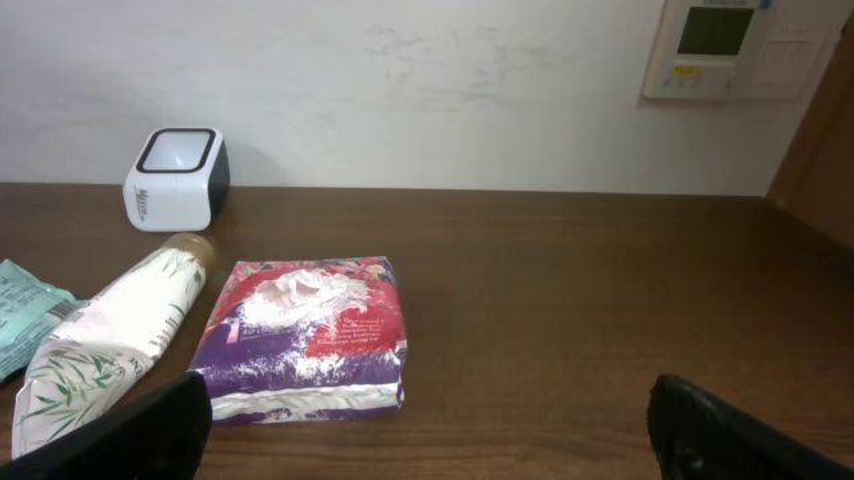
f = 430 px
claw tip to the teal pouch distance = 35.9 cm.
